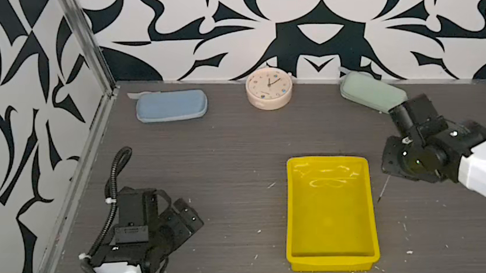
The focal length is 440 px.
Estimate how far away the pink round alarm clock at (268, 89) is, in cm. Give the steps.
Endpoints: (245, 89), (292, 89)
Actual size ≈ 12.5 cm
Size in pixels = 292 - 245 = 47 px
Depth = focal length × actual size / size in pixels = 440 × 12.5 / 47 = 117.0 cm
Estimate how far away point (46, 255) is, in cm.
97.3
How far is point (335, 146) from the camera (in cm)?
109.8
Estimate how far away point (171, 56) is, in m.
1.214
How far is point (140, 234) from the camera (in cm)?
67.3
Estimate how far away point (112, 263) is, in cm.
59.8
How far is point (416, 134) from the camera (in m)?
0.663
